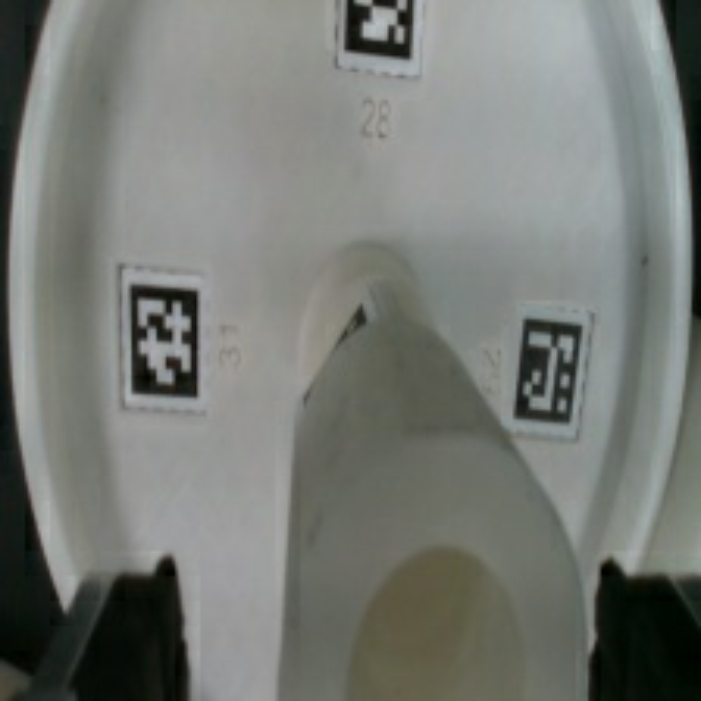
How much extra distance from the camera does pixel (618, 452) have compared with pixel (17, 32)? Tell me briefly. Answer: Looks like 3.7 cm.
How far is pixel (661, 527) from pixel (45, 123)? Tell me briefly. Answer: Estimated: 20.5 cm.
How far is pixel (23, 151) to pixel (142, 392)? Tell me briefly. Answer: That's roughly 4.9 cm.
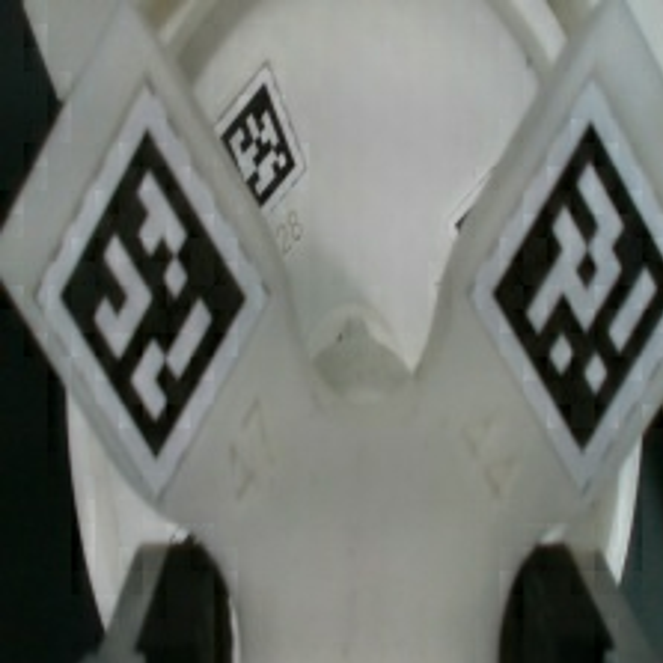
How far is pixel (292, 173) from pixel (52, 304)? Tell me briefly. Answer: Estimated: 11.8 cm.
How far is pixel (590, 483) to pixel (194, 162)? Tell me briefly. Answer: That's roughly 6.0 cm.
